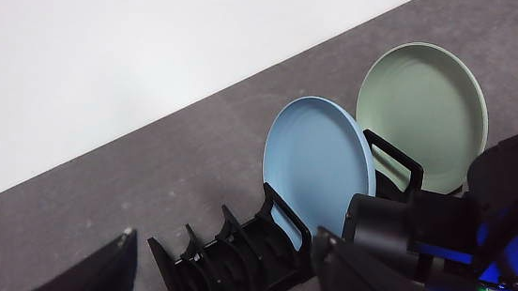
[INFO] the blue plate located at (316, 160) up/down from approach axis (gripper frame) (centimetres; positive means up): -12.5
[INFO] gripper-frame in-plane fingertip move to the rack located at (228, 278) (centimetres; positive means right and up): 0.3, -26.9
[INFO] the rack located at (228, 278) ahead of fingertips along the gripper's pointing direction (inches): 13.7
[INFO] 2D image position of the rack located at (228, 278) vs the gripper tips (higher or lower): lower
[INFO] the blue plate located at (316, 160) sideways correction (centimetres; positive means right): 11.7
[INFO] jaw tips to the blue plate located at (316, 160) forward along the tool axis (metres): 0.397
